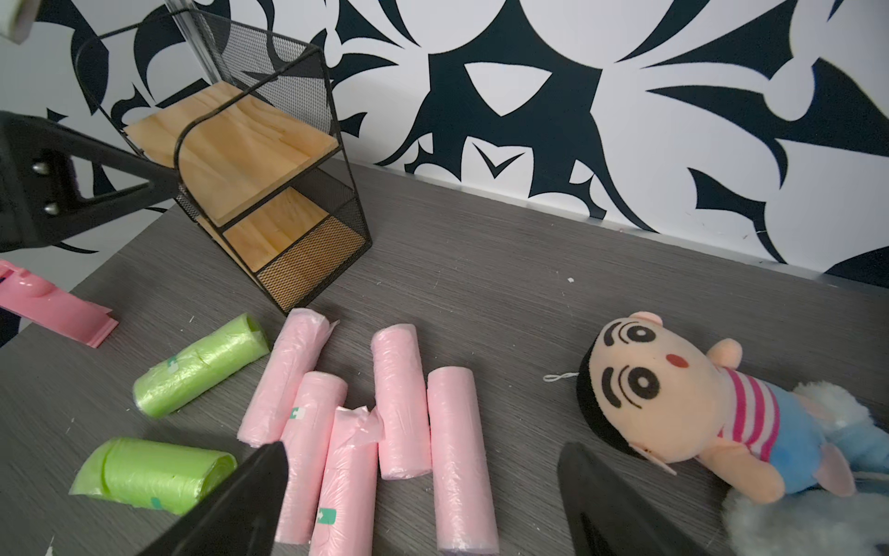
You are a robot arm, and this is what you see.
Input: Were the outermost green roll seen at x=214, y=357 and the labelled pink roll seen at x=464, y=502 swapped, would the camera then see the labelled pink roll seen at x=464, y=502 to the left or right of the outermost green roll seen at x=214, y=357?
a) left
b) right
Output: a) left
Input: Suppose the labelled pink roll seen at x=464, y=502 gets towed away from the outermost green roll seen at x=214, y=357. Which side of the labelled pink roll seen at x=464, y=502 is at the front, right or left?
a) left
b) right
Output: b) right
